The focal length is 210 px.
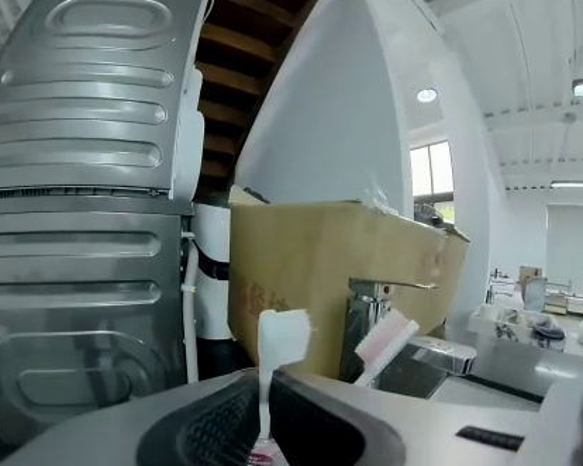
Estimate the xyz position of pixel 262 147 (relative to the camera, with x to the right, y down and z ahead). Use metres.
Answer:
(-0.233, -0.747, 1.809)

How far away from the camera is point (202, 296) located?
0.959 metres

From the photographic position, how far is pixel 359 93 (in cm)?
102.3

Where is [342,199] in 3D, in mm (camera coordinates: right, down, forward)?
(255, -170, 1074)

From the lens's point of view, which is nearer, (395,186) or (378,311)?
(378,311)

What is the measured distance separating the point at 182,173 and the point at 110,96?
0.225m

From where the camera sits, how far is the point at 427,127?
10.079 feet

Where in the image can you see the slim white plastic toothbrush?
(280, 338)

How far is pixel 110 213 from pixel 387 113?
107.9cm

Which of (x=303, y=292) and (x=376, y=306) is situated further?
(x=303, y=292)

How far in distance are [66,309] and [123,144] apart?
32.9cm

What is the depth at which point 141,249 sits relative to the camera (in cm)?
33.5

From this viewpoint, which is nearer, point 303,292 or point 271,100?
point 303,292

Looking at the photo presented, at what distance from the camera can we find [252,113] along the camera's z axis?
1.640 metres

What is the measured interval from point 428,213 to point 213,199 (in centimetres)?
119.8

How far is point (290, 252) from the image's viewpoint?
0.408 m

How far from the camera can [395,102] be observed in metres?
0.875

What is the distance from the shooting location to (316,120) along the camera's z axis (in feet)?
4.200
